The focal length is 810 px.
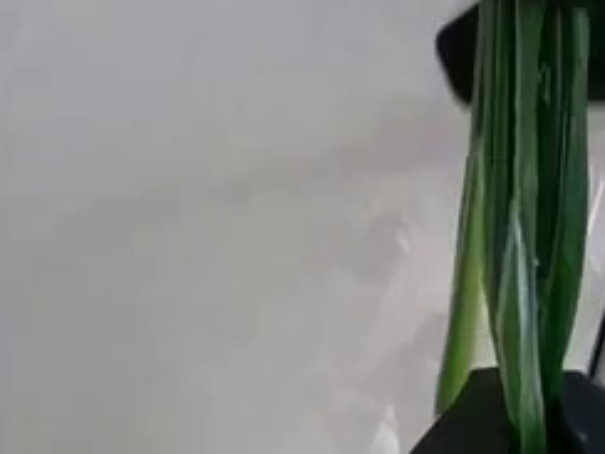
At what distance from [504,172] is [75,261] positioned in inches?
7.45

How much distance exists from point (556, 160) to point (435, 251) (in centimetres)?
29.0

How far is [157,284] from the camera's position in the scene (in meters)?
0.282

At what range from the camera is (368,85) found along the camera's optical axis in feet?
1.198

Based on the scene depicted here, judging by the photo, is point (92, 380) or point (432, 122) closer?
point (92, 380)

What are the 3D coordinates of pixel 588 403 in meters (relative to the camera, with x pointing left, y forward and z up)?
(-0.033, 0.089, -0.021)

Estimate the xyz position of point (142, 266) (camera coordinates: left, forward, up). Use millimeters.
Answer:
(51, 278, -13)

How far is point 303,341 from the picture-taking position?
0.323 meters

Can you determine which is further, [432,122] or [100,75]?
[432,122]

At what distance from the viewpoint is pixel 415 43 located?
39.2 centimetres

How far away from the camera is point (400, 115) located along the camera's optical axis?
0.379 metres

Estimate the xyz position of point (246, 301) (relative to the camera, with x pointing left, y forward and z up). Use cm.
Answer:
(1.9, 30.6, -2.8)

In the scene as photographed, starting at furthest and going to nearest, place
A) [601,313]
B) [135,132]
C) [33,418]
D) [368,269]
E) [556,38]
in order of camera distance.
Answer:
[601,313] > [368,269] > [135,132] > [33,418] > [556,38]

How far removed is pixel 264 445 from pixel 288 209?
0.091 metres

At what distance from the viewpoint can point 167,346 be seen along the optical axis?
0.281 m

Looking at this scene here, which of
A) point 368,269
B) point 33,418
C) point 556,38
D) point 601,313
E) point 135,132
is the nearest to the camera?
point 556,38

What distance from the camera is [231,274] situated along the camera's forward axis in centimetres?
30.3

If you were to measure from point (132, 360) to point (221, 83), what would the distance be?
0.106 m

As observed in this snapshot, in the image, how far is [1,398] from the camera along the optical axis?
0.243 metres

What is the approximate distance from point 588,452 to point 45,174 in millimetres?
214

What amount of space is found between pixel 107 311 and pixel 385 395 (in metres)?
0.137

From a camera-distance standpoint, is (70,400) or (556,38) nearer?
(556,38)

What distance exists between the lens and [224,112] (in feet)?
1.010
